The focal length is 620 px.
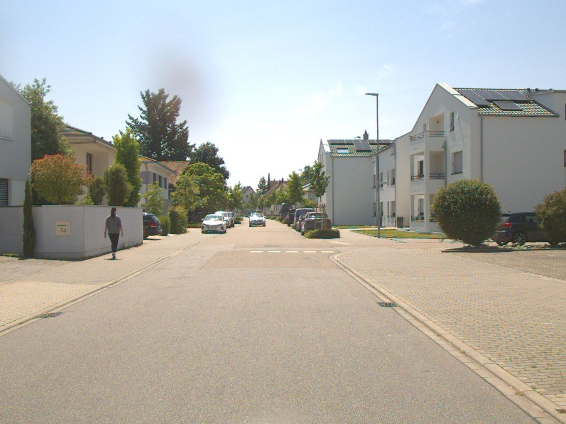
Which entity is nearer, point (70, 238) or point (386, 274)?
point (386, 274)

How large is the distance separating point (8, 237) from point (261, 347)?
17576 millimetres

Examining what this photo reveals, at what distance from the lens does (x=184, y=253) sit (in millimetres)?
24853

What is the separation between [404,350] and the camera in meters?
7.11

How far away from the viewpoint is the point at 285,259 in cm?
2062

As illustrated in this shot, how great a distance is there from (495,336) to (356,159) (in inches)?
2426

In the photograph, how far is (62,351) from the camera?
287 inches

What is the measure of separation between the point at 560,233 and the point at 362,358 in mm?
20109

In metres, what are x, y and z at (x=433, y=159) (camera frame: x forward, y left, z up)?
(46.89, -11.35, 3.82)

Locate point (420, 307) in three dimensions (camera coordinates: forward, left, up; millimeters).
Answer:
(10159, -2254, -1482)

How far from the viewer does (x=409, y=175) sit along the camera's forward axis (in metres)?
46.7

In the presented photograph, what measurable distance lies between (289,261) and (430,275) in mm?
5563

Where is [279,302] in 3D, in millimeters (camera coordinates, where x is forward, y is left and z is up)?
(10894, 68, -1504)

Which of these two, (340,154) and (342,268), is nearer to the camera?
(342,268)

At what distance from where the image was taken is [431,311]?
31.9 feet

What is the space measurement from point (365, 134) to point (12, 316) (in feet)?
217

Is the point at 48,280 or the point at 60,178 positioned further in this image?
the point at 60,178

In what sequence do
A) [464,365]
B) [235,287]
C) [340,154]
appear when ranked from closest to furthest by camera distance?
[464,365] → [235,287] → [340,154]

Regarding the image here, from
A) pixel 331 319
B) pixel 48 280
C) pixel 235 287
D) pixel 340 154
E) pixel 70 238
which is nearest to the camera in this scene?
pixel 331 319

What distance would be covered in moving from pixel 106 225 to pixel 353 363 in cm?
1933

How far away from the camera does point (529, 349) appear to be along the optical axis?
22.6 ft

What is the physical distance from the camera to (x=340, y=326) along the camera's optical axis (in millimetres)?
8585

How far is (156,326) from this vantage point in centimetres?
878
